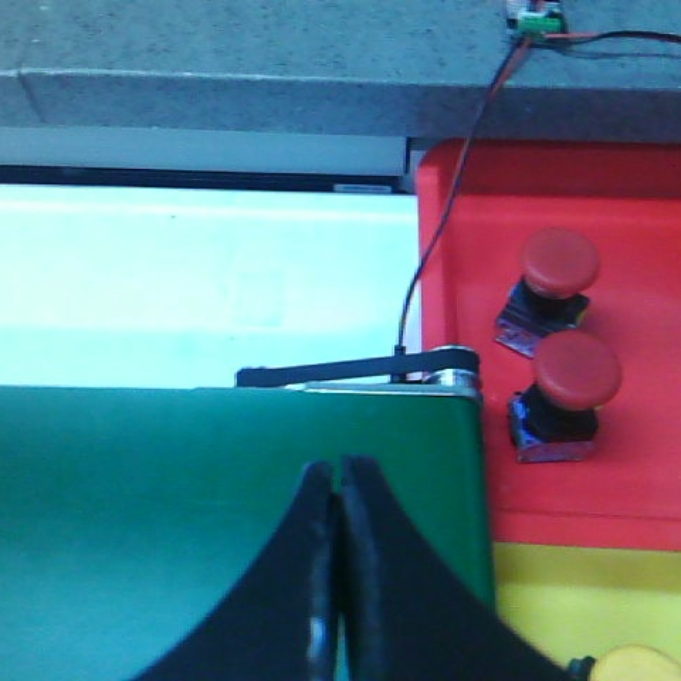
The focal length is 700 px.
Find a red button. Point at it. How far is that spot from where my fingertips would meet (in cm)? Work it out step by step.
Where the fingertips would meet: at (351, 515), depth ≈ 11.7 cm
Red button: at (575, 368), depth ≈ 30.0 cm
Ahead = object depth − fingertip depth = 30.0 − 11.7 = 18.3 cm
Right of the fingertips ≈ 10.1 cm
Down from the fingertips ≈ -1.3 cm
Total distance = √(ahead² + right² + down²) = √(18.3² + 10.1² + (-1.3)²) = 20.9 cm
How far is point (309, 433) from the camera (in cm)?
29.6
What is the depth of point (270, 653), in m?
0.065
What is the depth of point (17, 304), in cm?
42.3
